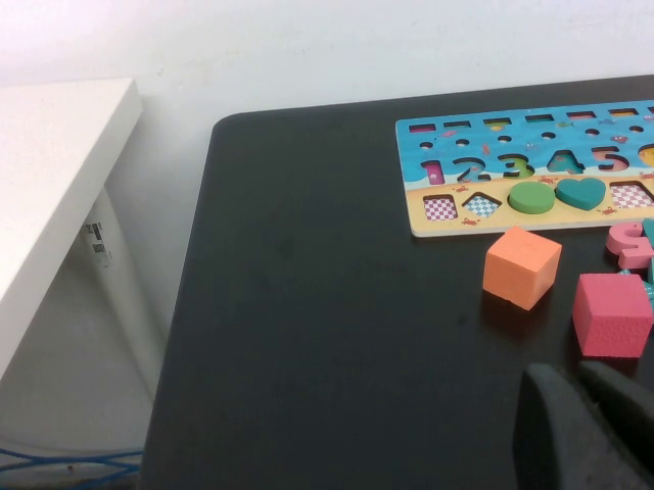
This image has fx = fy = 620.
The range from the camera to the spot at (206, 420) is 0.35 m.
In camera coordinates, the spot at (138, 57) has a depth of 0.64 m.
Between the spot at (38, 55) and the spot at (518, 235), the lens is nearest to the spot at (518, 235).
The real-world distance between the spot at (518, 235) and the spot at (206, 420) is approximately 0.23 m.
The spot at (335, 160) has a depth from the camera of 0.57 m.
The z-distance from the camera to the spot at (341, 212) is 0.51 m.
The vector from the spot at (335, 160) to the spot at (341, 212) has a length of 0.08 m.
